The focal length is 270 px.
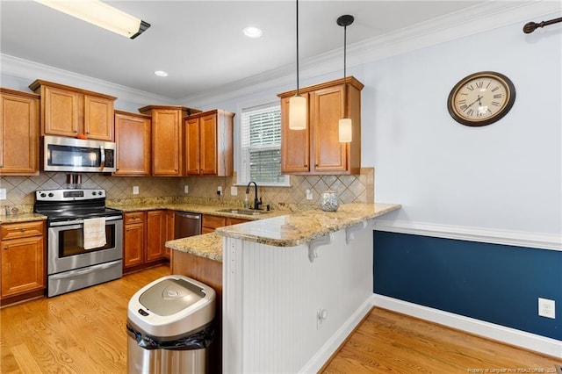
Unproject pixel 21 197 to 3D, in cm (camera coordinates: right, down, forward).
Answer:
(-315, 12, 332)

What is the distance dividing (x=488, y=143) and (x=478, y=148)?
0.27 feet

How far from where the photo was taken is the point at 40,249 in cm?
300

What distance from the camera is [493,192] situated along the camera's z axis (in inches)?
89.4

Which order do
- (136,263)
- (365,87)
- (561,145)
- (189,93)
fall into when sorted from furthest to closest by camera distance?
(189,93) > (136,263) > (365,87) > (561,145)

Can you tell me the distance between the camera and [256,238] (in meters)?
1.20

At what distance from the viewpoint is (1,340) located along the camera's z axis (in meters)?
2.21

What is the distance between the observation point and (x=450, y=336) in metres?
2.32

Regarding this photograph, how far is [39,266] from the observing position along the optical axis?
9.78 feet

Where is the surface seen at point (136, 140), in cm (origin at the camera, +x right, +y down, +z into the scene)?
(-219, -70, 414)

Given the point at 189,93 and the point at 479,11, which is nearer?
the point at 479,11

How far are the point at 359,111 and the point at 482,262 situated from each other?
1.80m

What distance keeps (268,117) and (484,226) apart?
2768 mm

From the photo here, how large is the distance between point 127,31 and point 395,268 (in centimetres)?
347

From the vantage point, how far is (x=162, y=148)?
14.1ft

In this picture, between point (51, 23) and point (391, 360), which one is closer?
point (391, 360)

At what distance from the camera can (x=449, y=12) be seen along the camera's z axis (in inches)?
92.0

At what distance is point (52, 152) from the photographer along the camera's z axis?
3221 millimetres

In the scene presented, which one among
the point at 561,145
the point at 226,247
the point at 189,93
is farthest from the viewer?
the point at 189,93

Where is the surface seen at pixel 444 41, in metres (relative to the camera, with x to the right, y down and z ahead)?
(1.49, -1.32, 2.48)

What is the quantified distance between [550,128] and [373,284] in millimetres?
1982

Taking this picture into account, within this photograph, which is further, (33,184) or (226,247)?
(33,184)

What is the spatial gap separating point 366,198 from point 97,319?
2.89 metres
